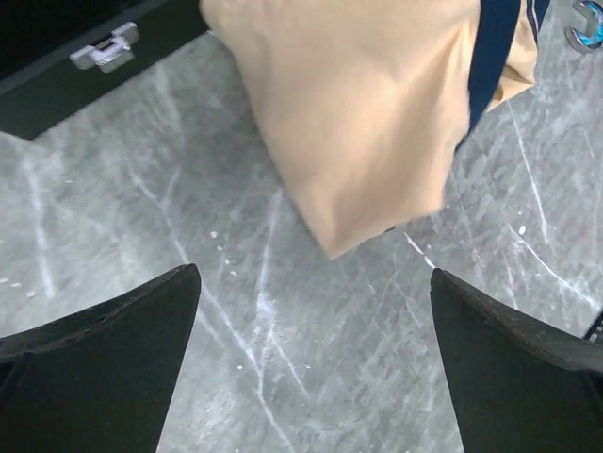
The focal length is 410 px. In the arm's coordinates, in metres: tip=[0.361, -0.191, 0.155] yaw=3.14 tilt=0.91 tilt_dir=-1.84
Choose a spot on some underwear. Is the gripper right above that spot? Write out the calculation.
Underwear: at (366, 113)
Where the gripper would land: (256, 249)
Error right in the picture: about 0.039 m
Error up in the picture: about 0.074 m
Picture right, in the arm's axes = (cos(yaw), sin(yaw)) = (cos(3.14), sin(3.14)) = (-1.000, 0.002)
Picture up, in the arm's axes = (-sin(yaw), cos(yaw)) = (-0.002, -1.000)
Move = error right * picture right + error up * picture up = 0.039 * (-1.000, 0.002) + 0.074 * (-0.002, -1.000) = (-0.039, -0.074) m
New position = tip + move = (0.361, -0.191) + (-0.039, -0.074) = (0.322, -0.265) m
Length of the move = sqrt((-0.039)^2 + (-0.074)^2) = 0.084 m
Lined up (within 0.02 m)? 0.084 >= 0.02, so no
